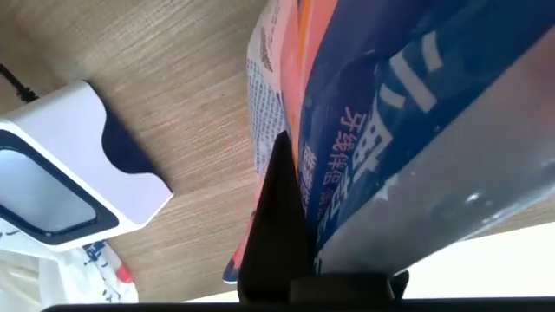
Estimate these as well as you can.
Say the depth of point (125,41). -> about 0.166 meters
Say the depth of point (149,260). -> about 0.271 meters
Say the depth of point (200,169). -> about 0.204 meters
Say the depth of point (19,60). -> about 0.186 meters
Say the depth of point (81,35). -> about 0.170 meters
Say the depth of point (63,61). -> about 0.181 meters
